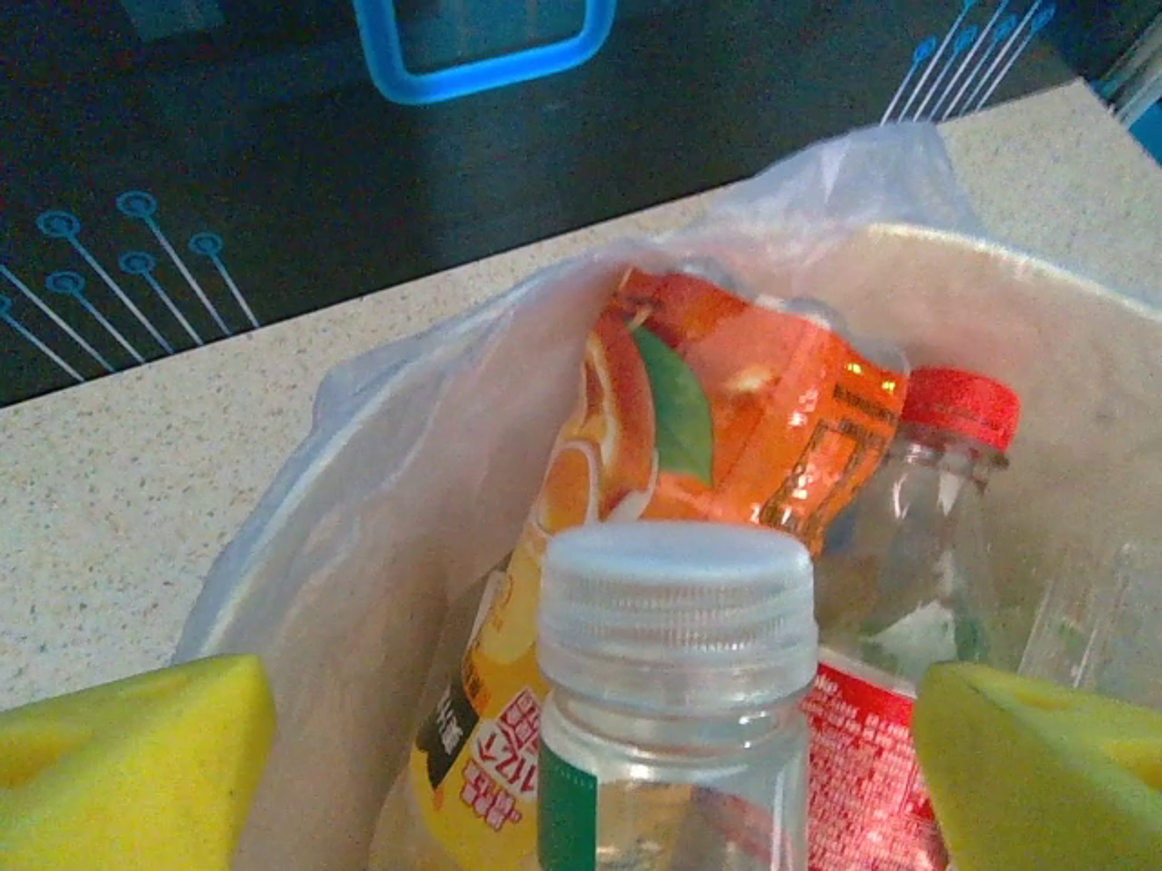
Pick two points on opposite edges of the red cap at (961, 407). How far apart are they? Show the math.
True span ≈ 1.5 cm
Opposite edges: (954, 431), (971, 375)
Apparent span = √((971 - 954)² + (431 - 375)²) = 59 px
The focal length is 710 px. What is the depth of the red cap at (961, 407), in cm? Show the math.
Depth = focal length · true span / apparent span = 710 · 1.5 / 59 = 18.1 cm
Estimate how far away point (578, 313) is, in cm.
14.3
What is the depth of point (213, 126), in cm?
33.3
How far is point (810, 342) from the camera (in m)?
0.118
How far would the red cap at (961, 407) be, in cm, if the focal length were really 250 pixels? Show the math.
Depth = focal length · true span / apparent span = 250 · 1.5 / 59 = 6.4 cm
